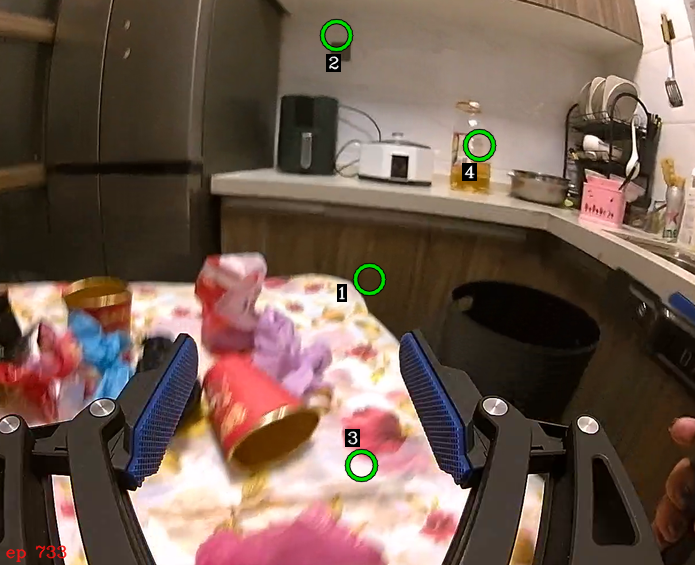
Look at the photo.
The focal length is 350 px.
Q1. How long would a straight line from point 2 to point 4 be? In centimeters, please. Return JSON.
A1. {"answer_cm": 77.0}

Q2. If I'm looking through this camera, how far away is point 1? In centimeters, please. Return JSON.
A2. {"answer_cm": 99.5}

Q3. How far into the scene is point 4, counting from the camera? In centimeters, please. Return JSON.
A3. {"answer_cm": 113.9}

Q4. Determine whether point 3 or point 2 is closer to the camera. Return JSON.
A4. {"answer": "point 3"}

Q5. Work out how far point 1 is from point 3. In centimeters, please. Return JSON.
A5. {"answer_cm": 75.1}

